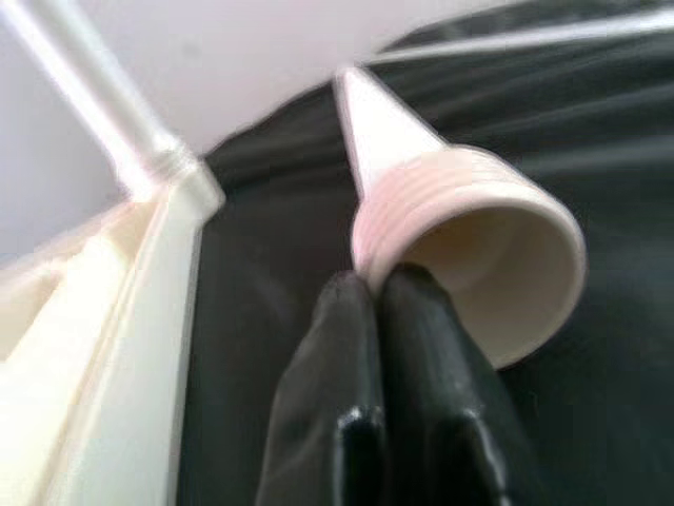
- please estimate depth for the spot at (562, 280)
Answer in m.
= 0.095
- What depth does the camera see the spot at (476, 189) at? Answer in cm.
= 8.2
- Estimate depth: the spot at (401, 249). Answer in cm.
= 8.4
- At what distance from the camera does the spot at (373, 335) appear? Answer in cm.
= 6.7
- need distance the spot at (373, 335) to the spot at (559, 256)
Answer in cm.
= 5.2
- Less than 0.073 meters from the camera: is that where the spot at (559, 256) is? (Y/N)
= N.
